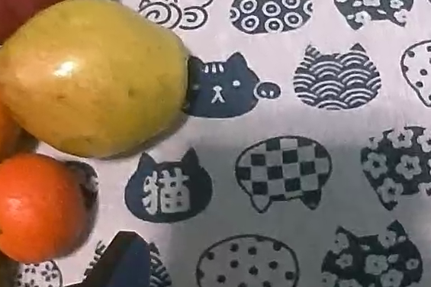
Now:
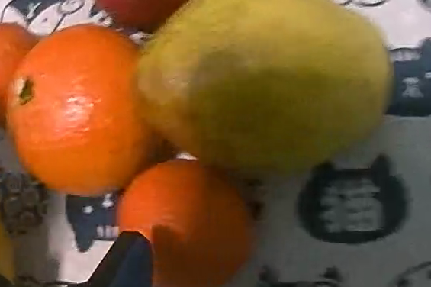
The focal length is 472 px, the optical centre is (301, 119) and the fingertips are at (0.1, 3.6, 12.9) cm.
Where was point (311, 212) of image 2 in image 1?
[135, 197]
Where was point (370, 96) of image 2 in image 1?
[166, 96]
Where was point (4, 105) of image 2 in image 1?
out of view
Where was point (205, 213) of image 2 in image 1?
[44, 197]
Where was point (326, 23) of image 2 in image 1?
[128, 34]
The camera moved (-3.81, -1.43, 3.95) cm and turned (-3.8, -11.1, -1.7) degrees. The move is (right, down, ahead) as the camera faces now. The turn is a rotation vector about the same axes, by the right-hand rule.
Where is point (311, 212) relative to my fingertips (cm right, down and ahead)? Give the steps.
In image 1: (135, 197)
Lens distortion: too large to triangulate
Estimated depth ≈ 16.9 cm
Right of the camera = (x - centre x) · depth / focal length = (311 - 301) · 16.9 / 472 = 0.4 cm
Down from the camera = (y - centre y) · depth / focal length = (212 - 119) · 16.9 / 472 = 3.3 cm
Offset = (right, down, depth) - fingertips = (0.4, 3.3, 16.9) - (0.1, 3.6, 12.9) = (0.3, -0.3, 4.0) cm
Between the fingers? no
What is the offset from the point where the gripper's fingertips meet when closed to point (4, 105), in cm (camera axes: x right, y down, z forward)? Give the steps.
In image 1: out of view, so can't triangulate
Estimated depth ≈ 16.3 cm
Right of the camera ≈ -11.9 cm
Down from the camera ≈ -0.6 cm
Offset = (right, down, depth) - fingertips = (-11.9, -0.6, 16.3) - (0.1, 3.6, 12.9) = (-12.0, -4.2, 3.4) cm
Between the fingers? no
